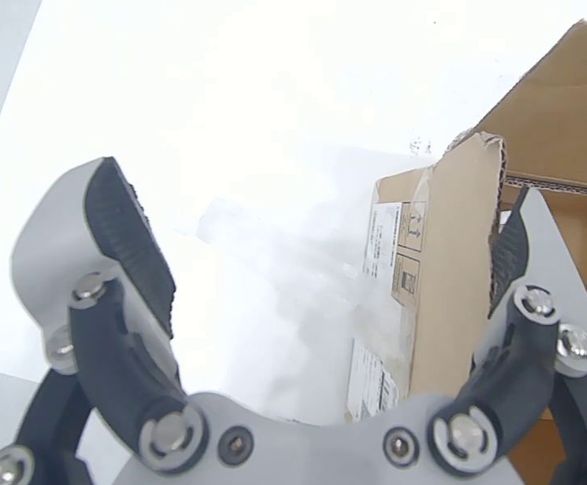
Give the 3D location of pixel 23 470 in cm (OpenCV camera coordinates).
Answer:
(-4.5, 3.8, 7.2)

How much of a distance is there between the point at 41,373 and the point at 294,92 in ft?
1.18

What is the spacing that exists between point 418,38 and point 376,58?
0.05 metres

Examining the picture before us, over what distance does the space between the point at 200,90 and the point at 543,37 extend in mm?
385

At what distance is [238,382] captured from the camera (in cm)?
40.4

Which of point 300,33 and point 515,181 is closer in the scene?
point 515,181

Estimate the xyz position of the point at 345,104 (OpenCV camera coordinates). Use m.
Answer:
(0.053, -0.140, 0.382)

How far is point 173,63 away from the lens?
368mm

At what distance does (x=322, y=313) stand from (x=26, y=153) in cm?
32.4

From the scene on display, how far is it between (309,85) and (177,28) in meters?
0.14

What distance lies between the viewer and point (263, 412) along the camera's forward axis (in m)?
0.41

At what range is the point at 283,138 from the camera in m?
0.38

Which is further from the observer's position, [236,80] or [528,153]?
[236,80]

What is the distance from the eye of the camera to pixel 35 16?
1.198 ft

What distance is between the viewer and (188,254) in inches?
15.30

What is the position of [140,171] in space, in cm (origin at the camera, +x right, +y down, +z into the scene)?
(-14.8, -6.8, 37.8)

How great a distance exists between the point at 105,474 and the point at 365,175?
0.38 metres

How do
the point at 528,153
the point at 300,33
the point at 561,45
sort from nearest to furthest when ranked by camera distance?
1. the point at 561,45
2. the point at 528,153
3. the point at 300,33

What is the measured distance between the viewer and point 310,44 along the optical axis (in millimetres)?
373

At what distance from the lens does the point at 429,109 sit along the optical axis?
1.270 feet

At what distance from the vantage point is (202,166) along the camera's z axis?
0.38 m

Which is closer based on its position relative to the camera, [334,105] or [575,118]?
[575,118]

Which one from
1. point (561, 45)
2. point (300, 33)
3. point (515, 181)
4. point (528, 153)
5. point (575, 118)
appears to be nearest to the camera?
point (561, 45)
